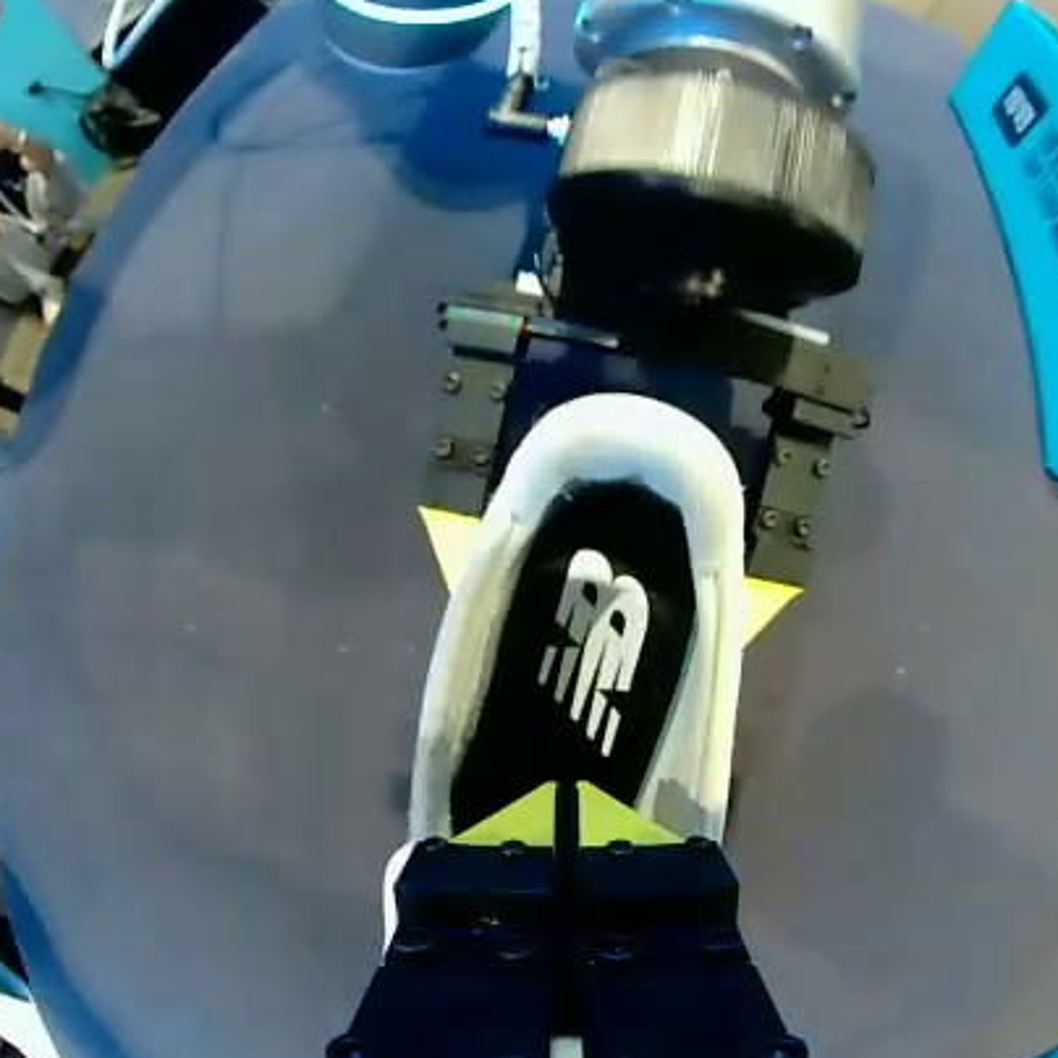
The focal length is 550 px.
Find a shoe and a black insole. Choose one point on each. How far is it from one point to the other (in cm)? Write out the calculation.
Shoe: pixel (587, 653), depth ≈ 16.9 cm
Black insole: pixel (527, 745), depth ≈ 16.6 cm
Difference in the image plane ≈ 3.4 cm
Depth difference = 16.9 − 16.6 = 0.3 cm
Total distance = √(difference in the image plane² + depth difference²) = √(3.4² + 0.3²) = 3.4 cm
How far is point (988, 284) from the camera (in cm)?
22.1
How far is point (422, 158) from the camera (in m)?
0.229
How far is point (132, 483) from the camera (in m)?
0.217
